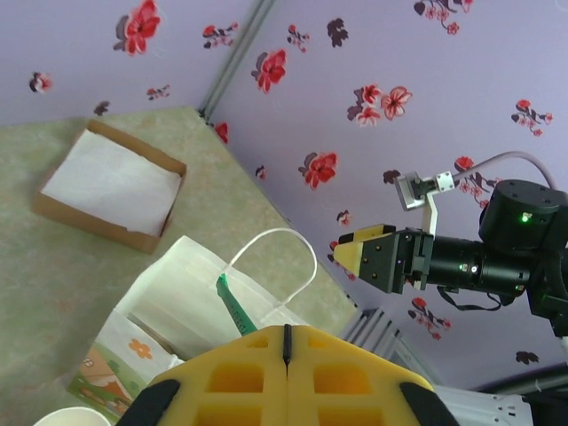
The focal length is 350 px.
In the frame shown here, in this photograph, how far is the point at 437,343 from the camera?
84.7 cm

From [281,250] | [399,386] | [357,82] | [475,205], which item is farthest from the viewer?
[281,250]

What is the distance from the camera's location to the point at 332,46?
30.24 inches

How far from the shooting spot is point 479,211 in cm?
70.9

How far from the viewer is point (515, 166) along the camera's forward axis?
652 millimetres

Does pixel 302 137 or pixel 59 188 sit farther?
pixel 302 137

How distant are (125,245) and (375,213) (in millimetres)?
551

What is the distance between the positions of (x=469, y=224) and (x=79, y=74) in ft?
2.719

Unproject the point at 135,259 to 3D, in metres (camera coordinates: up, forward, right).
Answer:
(-0.084, 0.621, -0.266)

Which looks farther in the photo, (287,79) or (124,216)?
(287,79)

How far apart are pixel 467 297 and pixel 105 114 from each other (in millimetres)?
896

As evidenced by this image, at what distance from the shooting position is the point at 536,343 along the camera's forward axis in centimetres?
71.8

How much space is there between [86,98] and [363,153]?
0.602 meters

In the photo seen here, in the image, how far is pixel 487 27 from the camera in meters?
0.610

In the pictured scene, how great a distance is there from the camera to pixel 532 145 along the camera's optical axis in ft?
2.053

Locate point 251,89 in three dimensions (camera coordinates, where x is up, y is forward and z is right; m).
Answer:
(0.327, 0.922, -0.086)

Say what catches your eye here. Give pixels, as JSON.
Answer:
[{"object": "stirrer", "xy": [232, 303]}]

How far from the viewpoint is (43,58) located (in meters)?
0.577
